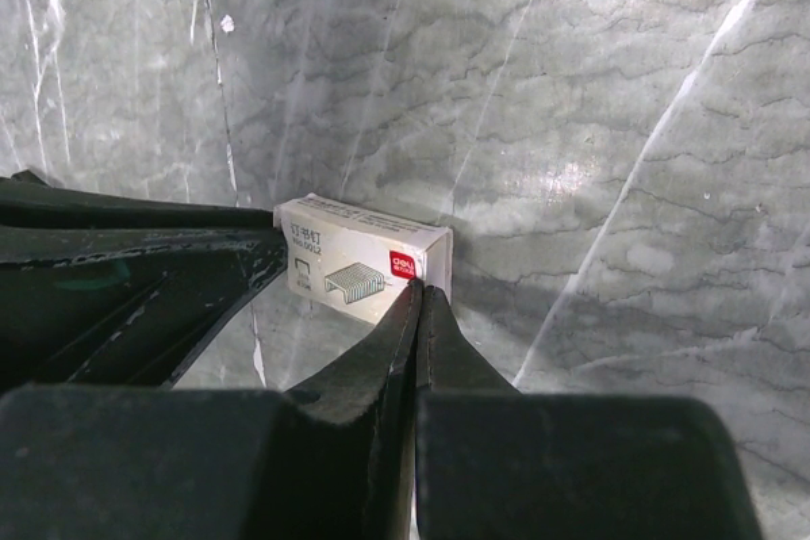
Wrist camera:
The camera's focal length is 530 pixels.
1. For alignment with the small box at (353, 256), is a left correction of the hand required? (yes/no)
Yes
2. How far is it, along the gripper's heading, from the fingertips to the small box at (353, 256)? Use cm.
1.3
